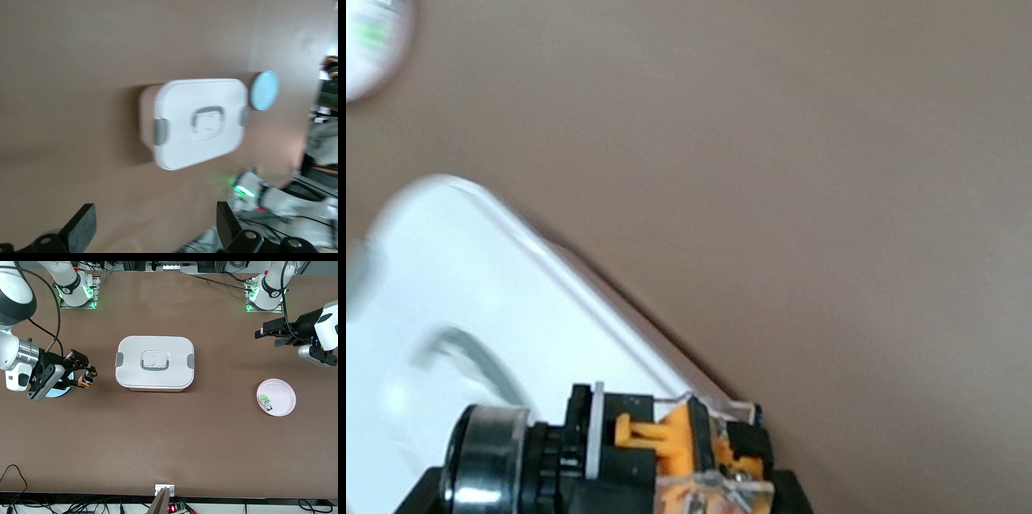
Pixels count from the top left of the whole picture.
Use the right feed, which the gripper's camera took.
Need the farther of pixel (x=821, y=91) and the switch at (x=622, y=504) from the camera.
Farther: pixel (x=821, y=91)
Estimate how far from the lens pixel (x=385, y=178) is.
Pixel (x=385, y=178) sits about 75.0 centimeters away.
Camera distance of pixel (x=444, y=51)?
Somewhere near 74.3 centimeters.
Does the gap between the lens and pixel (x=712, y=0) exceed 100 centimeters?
no
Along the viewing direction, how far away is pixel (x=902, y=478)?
45.8 centimeters or so.
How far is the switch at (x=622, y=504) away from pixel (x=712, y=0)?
Around 53.7 centimeters, point to point.
